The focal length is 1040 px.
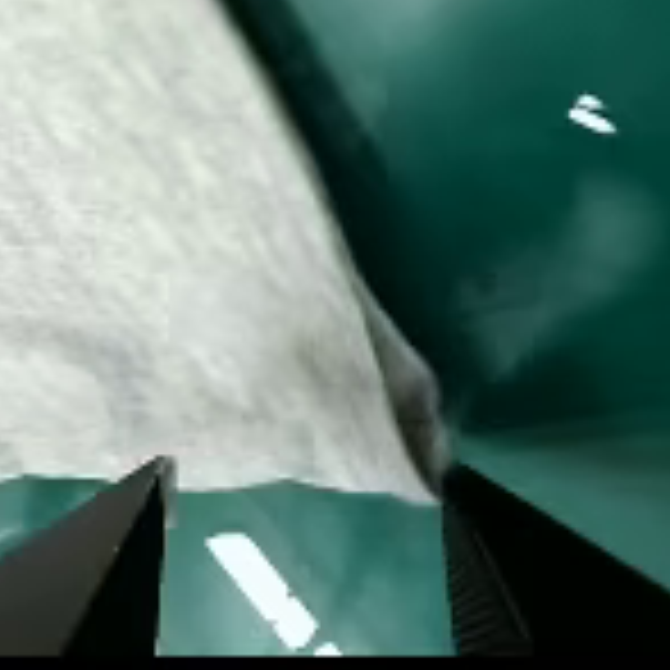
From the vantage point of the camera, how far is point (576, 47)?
0.124 metres

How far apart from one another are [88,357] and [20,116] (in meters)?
0.049

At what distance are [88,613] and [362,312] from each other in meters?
0.060

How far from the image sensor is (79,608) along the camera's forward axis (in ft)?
0.384

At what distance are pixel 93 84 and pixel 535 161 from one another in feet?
0.204

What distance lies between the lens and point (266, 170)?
14.5 centimetres

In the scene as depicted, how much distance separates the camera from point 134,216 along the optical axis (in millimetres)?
160

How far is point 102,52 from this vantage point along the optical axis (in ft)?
0.467

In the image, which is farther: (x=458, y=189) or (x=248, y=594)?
(x=248, y=594)

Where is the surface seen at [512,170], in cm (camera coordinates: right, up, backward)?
(2.3, 2.1, -13.6)

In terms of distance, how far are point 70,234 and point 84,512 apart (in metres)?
0.049

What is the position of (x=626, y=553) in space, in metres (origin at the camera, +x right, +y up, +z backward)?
(0.047, -0.035, -0.173)

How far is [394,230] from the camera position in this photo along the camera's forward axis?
0.485 feet

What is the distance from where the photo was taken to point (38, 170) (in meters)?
0.160

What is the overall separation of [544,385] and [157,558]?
6.3cm

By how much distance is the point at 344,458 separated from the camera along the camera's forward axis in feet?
0.580

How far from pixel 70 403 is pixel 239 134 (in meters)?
0.075

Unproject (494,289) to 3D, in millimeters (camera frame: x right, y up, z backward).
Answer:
(22, 6, -149)

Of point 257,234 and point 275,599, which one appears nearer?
point 257,234

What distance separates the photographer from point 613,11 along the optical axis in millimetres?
120

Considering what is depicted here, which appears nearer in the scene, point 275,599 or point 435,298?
point 435,298
